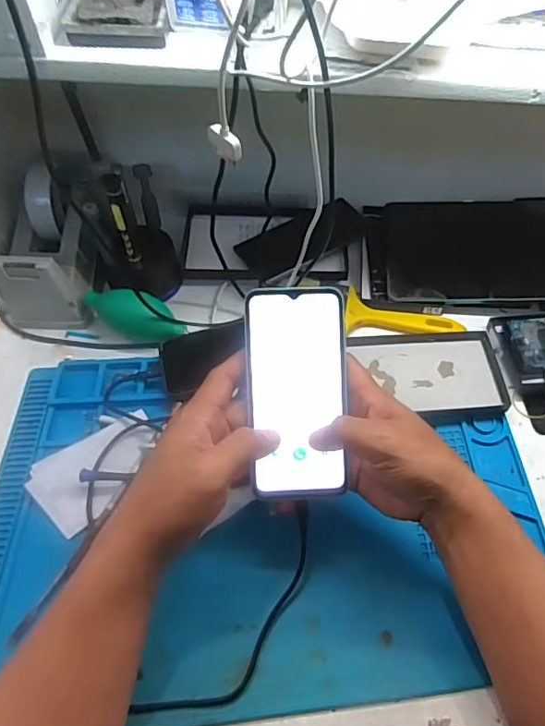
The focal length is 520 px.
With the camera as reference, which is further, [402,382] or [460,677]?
[402,382]

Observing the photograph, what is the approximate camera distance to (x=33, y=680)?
326 mm

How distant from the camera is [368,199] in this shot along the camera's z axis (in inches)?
27.00

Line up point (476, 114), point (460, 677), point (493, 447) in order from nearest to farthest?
point (460, 677) < point (493, 447) < point (476, 114)

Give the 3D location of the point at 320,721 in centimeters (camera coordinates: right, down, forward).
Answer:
(4.0, 25.9, 37.7)

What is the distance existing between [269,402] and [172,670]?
8.12 inches

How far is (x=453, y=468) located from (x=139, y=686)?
274 mm

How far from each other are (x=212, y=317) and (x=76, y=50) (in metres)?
0.275

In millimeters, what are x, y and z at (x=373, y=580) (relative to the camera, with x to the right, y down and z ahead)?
(89, 181, 425)

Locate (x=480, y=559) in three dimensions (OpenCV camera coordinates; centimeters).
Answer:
(14.8, 13.7, 34.2)

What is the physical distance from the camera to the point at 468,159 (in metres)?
0.664

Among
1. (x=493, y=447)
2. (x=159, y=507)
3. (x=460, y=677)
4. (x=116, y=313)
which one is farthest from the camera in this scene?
(x=116, y=313)

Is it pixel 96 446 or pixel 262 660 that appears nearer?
pixel 262 660

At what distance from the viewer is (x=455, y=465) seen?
351mm

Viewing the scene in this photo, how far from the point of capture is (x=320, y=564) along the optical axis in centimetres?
43.6

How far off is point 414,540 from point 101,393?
33.2 centimetres

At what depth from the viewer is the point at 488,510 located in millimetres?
345

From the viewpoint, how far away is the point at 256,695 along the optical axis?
1.267ft

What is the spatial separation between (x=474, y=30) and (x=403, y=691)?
539 mm

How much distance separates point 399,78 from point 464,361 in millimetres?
287

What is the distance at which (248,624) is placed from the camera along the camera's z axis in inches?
16.31

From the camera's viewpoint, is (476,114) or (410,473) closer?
(410,473)

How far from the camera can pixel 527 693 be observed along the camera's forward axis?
0.317 meters
